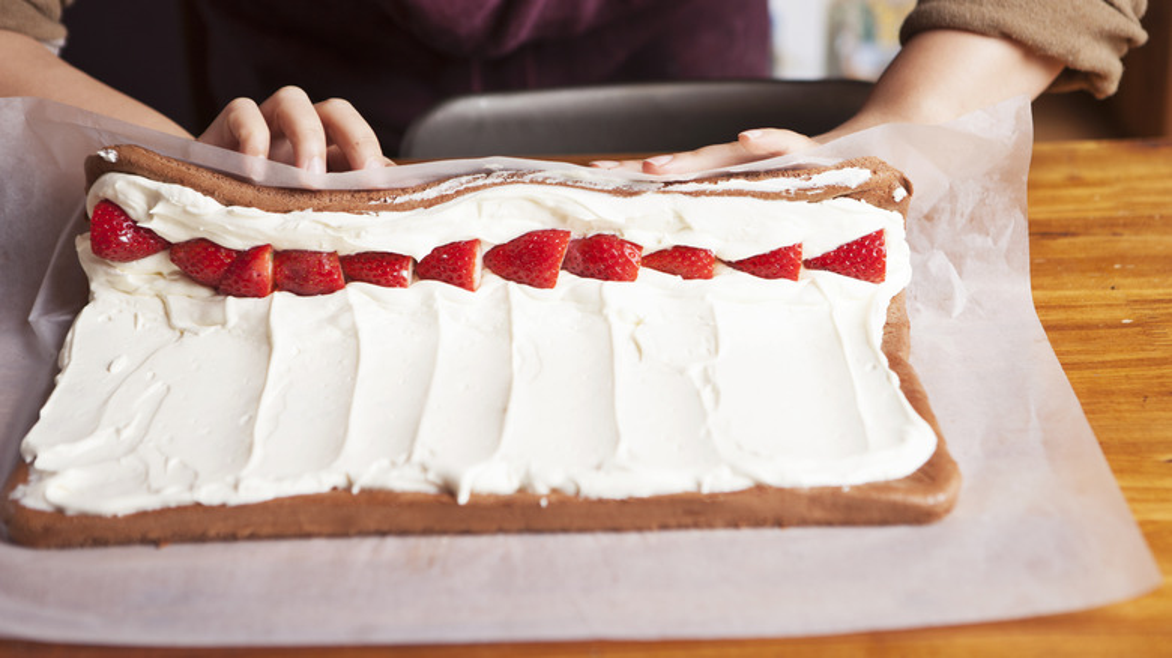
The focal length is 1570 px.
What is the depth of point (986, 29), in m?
0.710
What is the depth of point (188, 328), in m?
0.617
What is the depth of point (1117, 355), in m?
0.651
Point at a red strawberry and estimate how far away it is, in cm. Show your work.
Location: (529, 257)
Edges: (486, 266), (568, 244)
Span in pixels = sqrt((568 - 486)**2 + (266 - 244)**2) = 85 px
Real span ~ 3.4 cm
Depth = focal length * real span / span in pixels = 1570 * 3.4 / 85 = 62.8 cm
